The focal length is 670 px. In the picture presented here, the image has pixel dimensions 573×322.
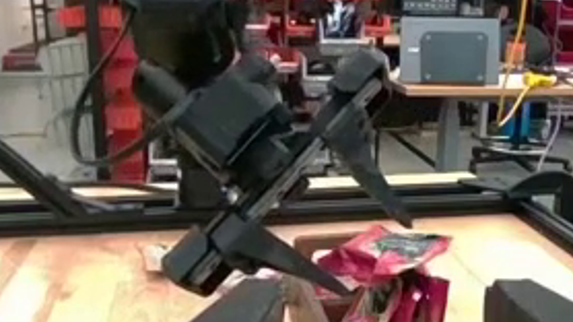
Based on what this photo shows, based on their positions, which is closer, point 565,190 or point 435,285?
point 435,285

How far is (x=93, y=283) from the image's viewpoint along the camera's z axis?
2.003 feet

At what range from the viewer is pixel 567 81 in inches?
92.88

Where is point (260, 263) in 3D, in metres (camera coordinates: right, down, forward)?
(-0.015, 0.061, 0.400)

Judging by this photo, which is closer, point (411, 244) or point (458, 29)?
point (411, 244)

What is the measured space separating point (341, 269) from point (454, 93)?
1711 mm

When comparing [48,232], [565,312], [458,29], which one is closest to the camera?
[565,312]

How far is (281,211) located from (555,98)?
5.751ft

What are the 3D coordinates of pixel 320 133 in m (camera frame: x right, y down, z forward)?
(0.021, -0.017, 0.404)

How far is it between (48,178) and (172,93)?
0.35 metres

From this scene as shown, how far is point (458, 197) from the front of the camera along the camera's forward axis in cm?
80.4

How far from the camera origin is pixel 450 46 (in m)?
2.06

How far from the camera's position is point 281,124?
0.40 m

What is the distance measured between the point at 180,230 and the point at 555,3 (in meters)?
3.20

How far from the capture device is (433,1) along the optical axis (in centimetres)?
294.3

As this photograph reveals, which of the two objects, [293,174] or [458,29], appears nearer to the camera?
[293,174]

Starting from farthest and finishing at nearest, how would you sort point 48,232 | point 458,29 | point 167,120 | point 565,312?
1. point 458,29
2. point 48,232
3. point 167,120
4. point 565,312

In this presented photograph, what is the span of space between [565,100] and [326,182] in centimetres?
169.2

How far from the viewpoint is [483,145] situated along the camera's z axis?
3104 millimetres

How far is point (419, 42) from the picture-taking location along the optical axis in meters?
2.05

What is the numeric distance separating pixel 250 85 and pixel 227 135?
0.100ft

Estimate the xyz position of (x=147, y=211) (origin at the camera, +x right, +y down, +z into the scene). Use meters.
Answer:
(-0.151, 0.056, 0.735)

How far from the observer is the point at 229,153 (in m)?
0.38
